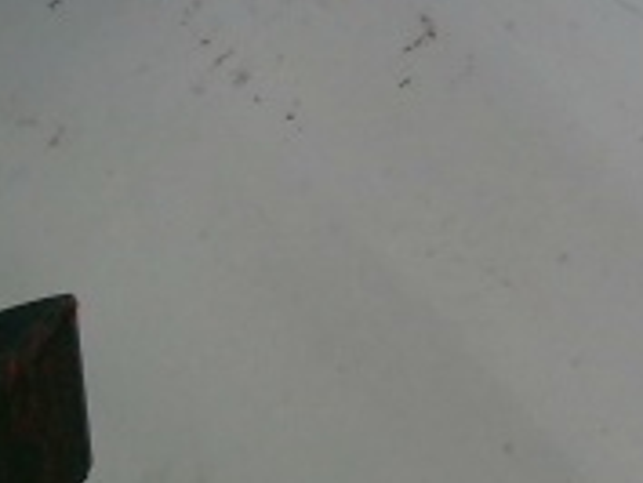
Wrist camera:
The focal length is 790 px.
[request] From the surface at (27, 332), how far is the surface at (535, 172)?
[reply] roughly 181 mm
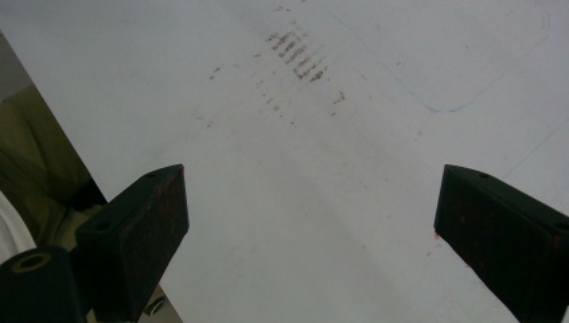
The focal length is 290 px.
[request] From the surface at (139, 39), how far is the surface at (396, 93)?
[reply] roughly 245 mm
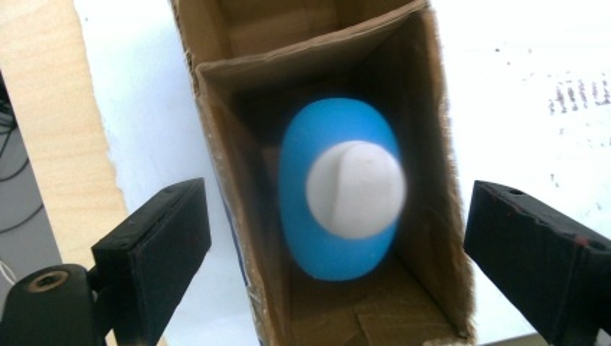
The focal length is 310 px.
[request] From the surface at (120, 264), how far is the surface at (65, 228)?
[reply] roughly 325 mm
